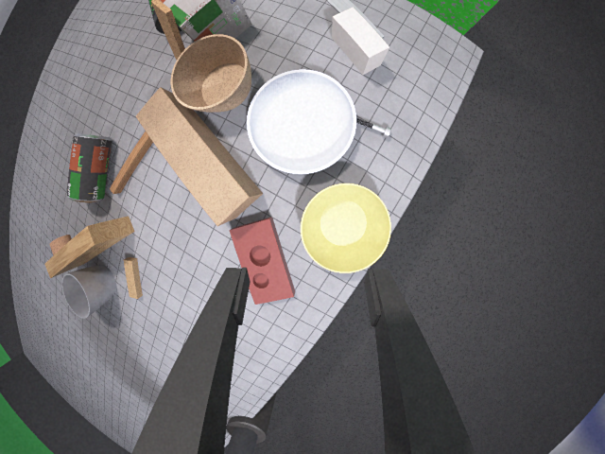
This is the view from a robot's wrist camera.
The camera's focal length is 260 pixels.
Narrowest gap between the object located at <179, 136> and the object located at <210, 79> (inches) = 0.2
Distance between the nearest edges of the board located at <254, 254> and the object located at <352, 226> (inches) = 1.8
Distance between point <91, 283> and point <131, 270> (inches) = 3.3
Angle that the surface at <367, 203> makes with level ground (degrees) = 62
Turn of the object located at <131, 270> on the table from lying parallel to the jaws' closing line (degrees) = 87
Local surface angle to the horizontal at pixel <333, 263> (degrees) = 68
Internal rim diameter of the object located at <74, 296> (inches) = 3.2
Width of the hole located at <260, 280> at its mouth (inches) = 0.9
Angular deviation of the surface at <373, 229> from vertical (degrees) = 29
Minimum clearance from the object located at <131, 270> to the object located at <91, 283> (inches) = 1.8
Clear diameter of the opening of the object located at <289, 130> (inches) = 5.1
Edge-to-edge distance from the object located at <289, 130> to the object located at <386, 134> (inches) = 0.2
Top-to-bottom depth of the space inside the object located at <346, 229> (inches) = 1.8
